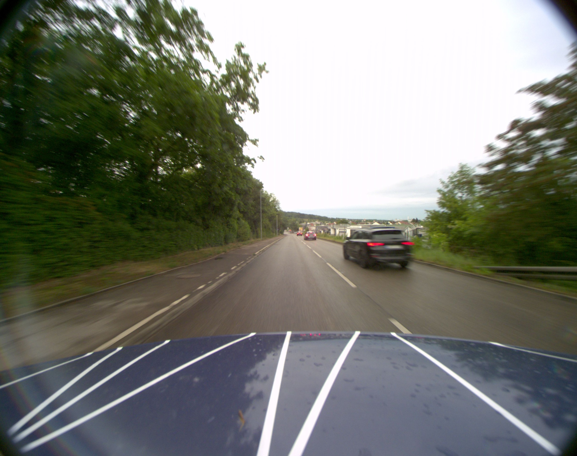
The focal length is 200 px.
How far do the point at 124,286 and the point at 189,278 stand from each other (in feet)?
6.15

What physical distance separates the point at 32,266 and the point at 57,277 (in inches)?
27.0

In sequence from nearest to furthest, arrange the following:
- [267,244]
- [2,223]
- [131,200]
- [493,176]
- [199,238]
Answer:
[2,223] → [493,176] → [131,200] → [199,238] → [267,244]

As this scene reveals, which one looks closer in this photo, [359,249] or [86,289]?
[86,289]

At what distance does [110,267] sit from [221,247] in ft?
32.5

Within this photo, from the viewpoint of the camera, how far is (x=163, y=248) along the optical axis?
32.4 ft

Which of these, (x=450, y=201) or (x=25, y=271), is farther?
(x=450, y=201)

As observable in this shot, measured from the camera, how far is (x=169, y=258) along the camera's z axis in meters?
10.7

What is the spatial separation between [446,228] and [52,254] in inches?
779

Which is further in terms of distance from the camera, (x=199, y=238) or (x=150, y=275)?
(x=199, y=238)

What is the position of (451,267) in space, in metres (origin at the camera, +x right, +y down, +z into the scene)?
(6.11, 1.39, 7.66)

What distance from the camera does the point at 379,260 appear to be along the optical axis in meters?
6.36

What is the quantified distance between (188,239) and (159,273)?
545cm

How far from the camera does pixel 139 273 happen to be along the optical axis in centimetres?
720

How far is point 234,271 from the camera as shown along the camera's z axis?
8.53 m

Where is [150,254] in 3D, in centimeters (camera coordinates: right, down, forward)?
(-639, 110, 932)

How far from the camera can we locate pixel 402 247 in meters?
5.93

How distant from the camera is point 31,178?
5.70 metres

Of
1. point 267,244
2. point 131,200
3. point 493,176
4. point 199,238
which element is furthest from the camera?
point 267,244

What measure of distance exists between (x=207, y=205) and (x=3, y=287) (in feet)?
62.9

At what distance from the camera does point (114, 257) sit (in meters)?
7.40

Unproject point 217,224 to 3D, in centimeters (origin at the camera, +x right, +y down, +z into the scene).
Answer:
(-674, -56, 1887)

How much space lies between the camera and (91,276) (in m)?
6.46
